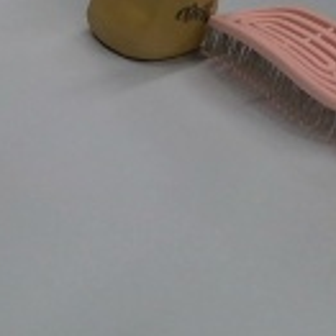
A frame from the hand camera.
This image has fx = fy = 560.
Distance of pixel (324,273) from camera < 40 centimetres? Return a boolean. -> true
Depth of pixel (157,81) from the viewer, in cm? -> Approximately 34.7 centimetres.
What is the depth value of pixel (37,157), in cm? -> Estimated at 25.7 centimetres.
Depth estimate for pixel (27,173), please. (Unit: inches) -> 9.7 inches from the camera.
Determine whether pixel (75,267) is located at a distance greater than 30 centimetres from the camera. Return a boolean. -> false
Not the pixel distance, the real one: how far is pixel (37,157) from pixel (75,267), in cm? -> Roughly 6.9 centimetres.
